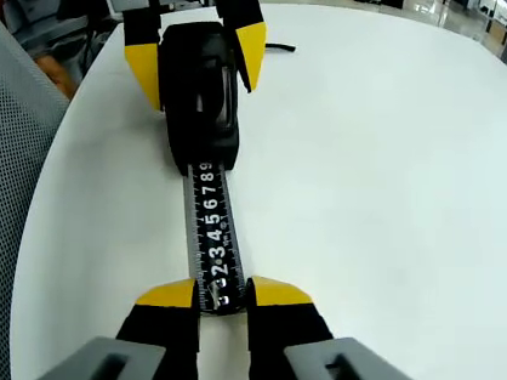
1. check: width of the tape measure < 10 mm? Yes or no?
no
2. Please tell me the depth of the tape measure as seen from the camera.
131 mm
